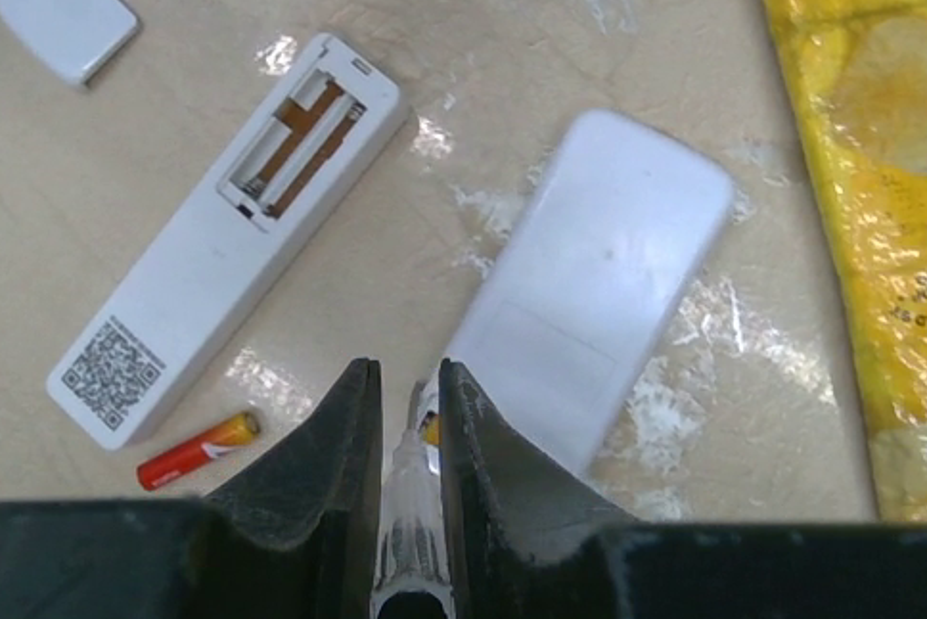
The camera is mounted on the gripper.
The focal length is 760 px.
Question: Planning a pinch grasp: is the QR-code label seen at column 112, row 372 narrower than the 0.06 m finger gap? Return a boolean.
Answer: true

